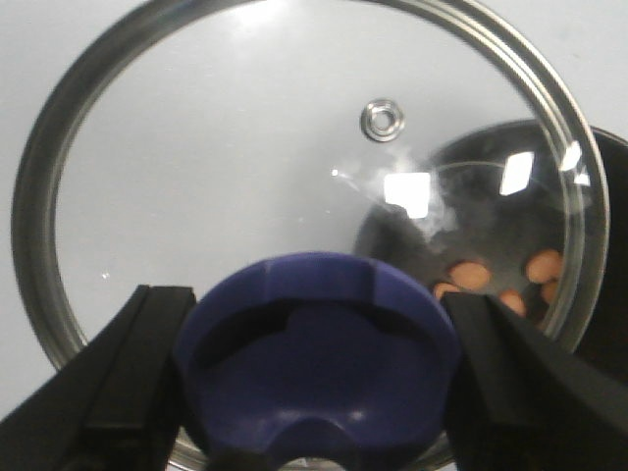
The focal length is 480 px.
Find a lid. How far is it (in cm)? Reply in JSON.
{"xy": [282, 127], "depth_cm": 30.9}
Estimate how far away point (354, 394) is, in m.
0.117
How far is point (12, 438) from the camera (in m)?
0.083
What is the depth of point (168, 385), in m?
0.109
